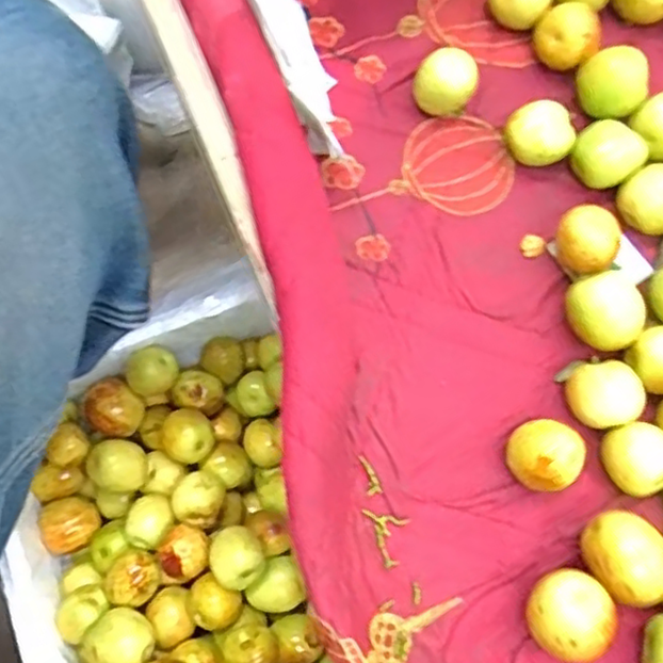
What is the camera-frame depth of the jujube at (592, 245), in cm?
38.0
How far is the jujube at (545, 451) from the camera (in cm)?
35.8
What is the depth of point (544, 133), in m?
0.380
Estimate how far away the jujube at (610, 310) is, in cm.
37.5
